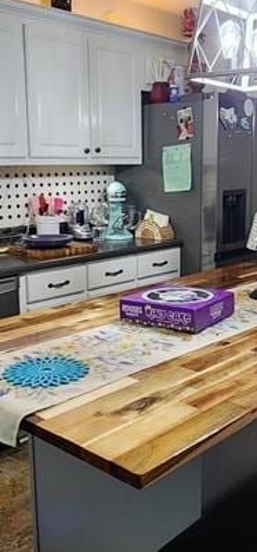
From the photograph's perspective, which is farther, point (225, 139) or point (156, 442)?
point (225, 139)

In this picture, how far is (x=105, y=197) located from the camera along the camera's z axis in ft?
12.6

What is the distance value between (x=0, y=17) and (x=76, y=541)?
240cm

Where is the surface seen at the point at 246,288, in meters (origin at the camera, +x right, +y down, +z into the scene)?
(0.43, 0.04, 2.04)

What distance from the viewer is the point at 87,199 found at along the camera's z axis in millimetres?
3776

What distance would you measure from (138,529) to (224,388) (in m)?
0.48

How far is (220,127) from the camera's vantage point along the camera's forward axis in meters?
3.30

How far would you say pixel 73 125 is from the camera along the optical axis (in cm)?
323

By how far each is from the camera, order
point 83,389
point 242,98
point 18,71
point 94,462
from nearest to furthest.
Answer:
1. point 94,462
2. point 83,389
3. point 18,71
4. point 242,98

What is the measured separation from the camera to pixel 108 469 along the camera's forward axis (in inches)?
34.8

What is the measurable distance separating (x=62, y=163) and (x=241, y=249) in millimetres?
1294

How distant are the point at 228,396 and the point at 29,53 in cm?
242

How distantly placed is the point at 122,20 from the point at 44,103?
1213 millimetres

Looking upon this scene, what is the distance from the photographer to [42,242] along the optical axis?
9.92ft

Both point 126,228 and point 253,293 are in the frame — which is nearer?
point 253,293

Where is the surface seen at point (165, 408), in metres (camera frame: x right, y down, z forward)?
(0.07, 0.25, 1.05)

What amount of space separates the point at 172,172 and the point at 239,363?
7.75 feet

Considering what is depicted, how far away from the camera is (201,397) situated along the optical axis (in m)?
1.10

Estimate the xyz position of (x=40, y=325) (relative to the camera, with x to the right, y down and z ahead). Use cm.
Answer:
(-25, 14, 162)

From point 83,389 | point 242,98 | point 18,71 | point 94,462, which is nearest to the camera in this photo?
point 94,462

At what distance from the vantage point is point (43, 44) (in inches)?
119

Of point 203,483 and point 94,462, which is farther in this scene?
point 203,483

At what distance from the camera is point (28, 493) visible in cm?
239
